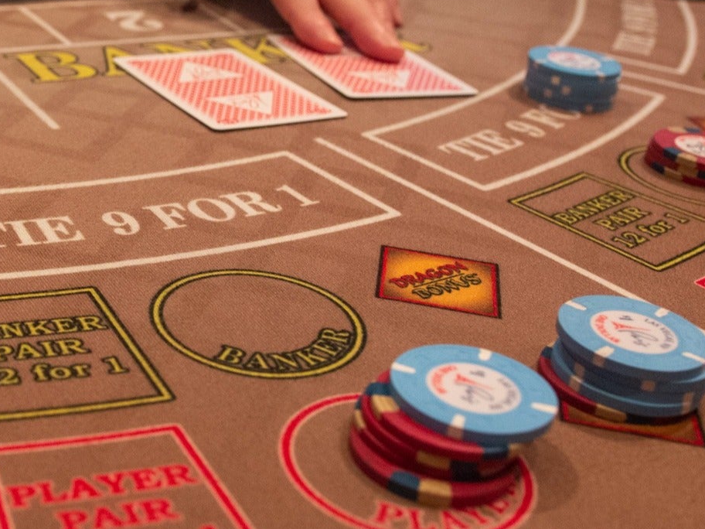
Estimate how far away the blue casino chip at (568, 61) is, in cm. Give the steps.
Edges: (528, 53), (621, 71)
Actual size: about 3.9 cm
Apparent size = sqrt((621 - 528)^2 + (71 - 53)^2) = 95 px
Focal length: about 1490 px
Depth = focal length * actual size / apparent size = 1490 * 3.9 / 95 = 61.2 cm
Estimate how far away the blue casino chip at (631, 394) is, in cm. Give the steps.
Edges: (541, 355), (704, 383)
Actual size: about 4.5 cm
Apparent size = sqrt((704 - 541)^2 + (383 - 355)^2) = 165 px
Depth = focal length * actual size / apparent size = 1490 * 4.5 / 165 = 40.6 cm
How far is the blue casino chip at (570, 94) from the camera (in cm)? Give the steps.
Edges: (527, 91), (615, 96)
Actual size: about 3.6 cm
Apparent size = sqrt((615 - 527)^2 + (96 - 91)^2) = 88 px
Depth = focal length * actual size / apparent size = 1490 * 3.6 / 88 = 61.0 cm
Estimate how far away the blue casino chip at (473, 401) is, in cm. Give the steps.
Edges: (389, 371), (557, 412)
Actual size: about 4.3 cm
Apparent size = sqrt((557 - 389)^2 + (412 - 371)^2) = 173 px
Depth = focal length * actual size / apparent size = 1490 * 4.3 / 173 = 37.0 cm
